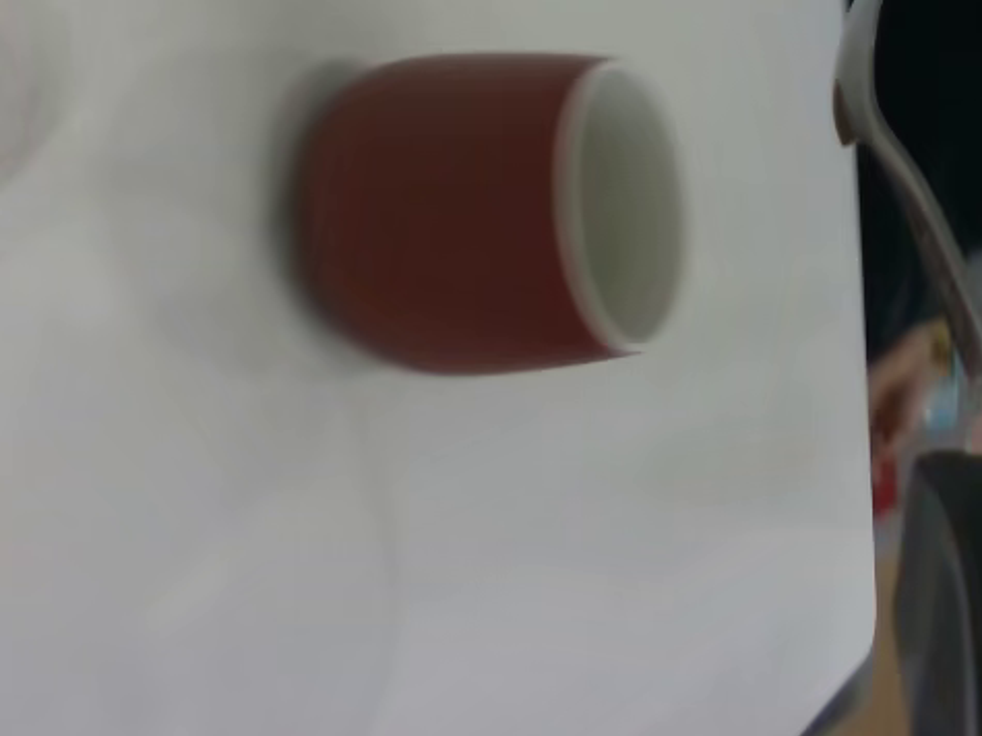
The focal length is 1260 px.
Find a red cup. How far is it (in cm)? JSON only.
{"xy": [488, 213], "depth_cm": 31.2}
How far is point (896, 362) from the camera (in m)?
1.29
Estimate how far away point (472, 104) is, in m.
0.32
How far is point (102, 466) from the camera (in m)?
0.29
